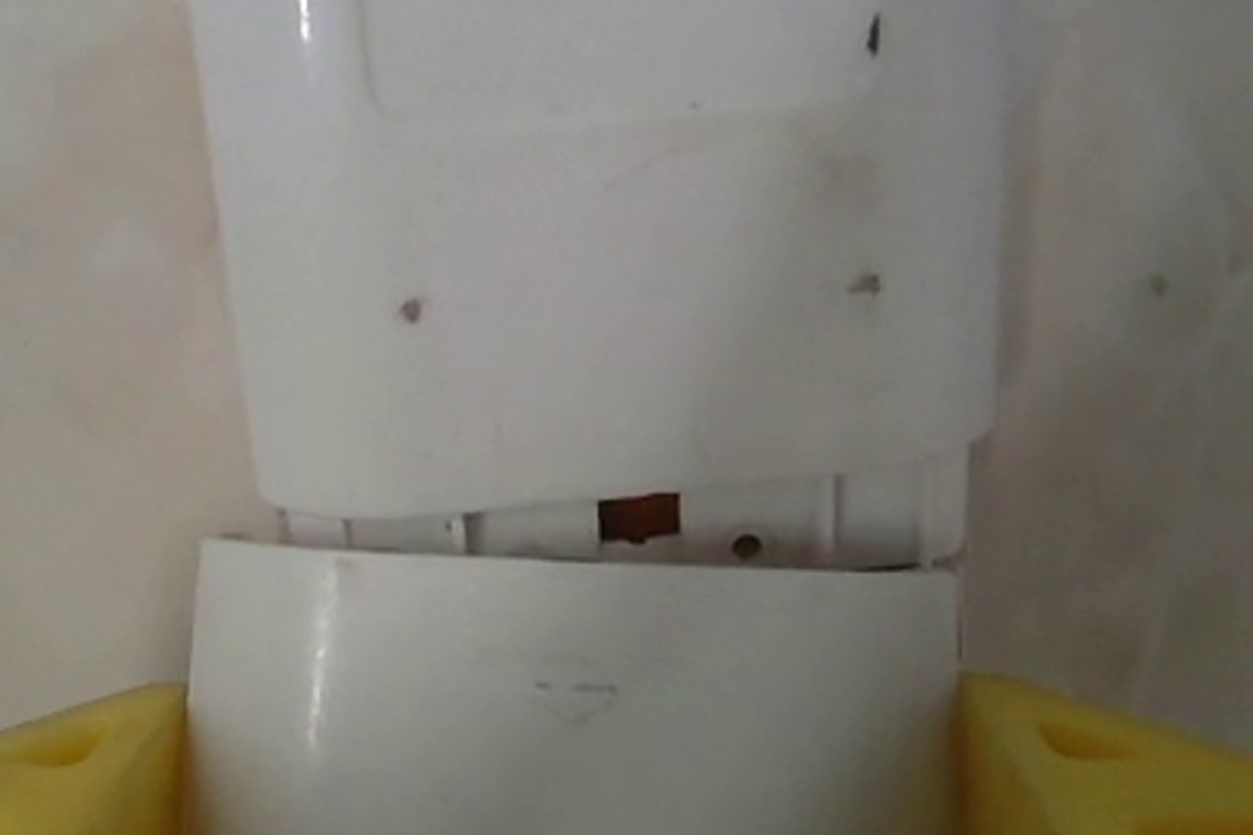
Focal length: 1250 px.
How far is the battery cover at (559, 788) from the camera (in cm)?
8.9
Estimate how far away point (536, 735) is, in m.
0.086
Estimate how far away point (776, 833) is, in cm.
8.7
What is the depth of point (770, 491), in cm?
8.7
